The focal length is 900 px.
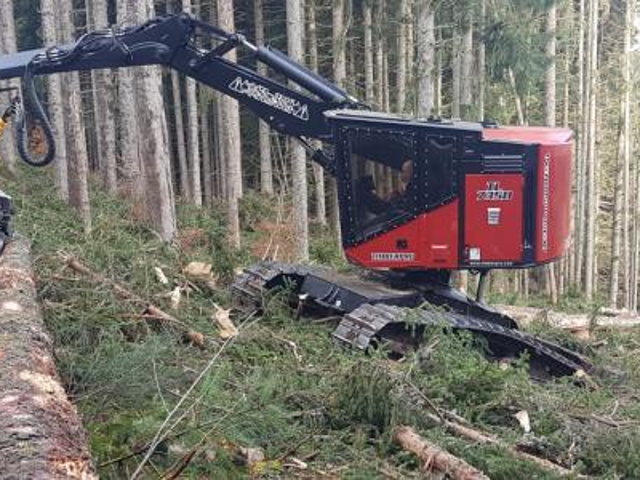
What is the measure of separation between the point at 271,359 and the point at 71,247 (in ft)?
9.85

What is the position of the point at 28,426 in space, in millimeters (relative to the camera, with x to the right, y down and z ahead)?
(-1198, 765, 3736)

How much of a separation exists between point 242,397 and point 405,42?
1546 cm

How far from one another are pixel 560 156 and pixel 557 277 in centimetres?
1723

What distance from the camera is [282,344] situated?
25.0ft

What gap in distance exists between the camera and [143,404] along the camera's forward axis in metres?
5.47

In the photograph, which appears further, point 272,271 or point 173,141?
point 173,141

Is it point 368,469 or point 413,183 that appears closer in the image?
point 368,469

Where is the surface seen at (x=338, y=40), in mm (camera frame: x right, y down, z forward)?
(373, -4015, 18199)

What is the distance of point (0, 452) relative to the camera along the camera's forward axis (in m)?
3.52

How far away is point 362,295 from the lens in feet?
27.6

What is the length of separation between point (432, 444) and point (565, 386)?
235 cm

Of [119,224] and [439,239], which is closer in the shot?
[439,239]

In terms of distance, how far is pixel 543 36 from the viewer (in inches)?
695

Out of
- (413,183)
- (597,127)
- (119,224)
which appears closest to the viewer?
(413,183)

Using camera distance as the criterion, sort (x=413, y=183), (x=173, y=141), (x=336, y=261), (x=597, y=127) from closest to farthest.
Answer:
(x=413, y=183) → (x=336, y=261) → (x=597, y=127) → (x=173, y=141)

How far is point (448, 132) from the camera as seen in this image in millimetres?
8139

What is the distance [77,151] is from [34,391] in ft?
40.8

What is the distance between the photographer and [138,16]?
12569 millimetres

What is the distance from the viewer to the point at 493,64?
17816 mm

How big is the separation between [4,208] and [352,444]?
553 centimetres

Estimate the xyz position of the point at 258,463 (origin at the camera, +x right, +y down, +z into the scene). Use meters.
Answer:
(-0.32, 1.17, 4.73)

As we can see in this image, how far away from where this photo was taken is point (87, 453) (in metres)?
3.79
